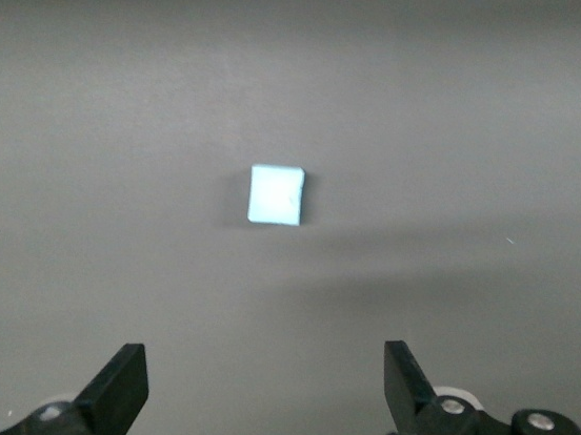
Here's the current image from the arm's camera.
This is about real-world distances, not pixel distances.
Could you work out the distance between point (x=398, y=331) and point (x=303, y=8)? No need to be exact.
roughly 0.43 m
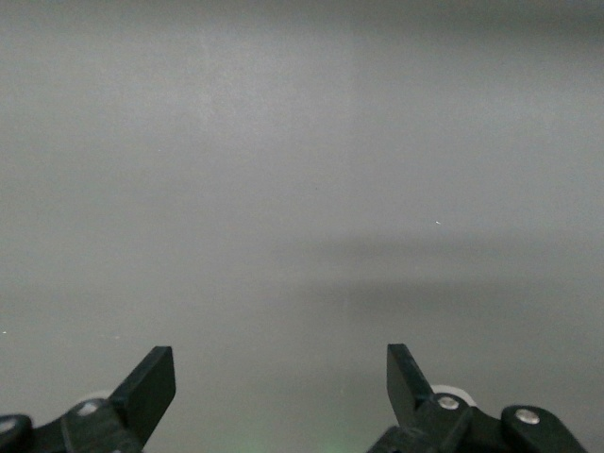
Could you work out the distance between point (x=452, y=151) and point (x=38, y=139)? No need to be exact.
roughly 0.61 m
